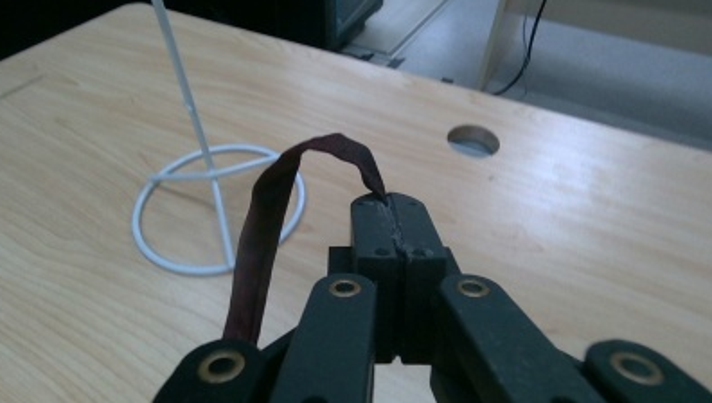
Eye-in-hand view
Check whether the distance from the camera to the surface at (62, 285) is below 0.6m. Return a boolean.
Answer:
True
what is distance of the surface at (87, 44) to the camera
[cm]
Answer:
It's about 50.4cm away.
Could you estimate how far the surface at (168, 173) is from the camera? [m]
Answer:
Somewhere near 0.339m.
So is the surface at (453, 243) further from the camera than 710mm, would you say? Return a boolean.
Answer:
False
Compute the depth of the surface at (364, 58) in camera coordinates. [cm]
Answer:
182.4cm or so.
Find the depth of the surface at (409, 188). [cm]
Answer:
Around 33.2cm.
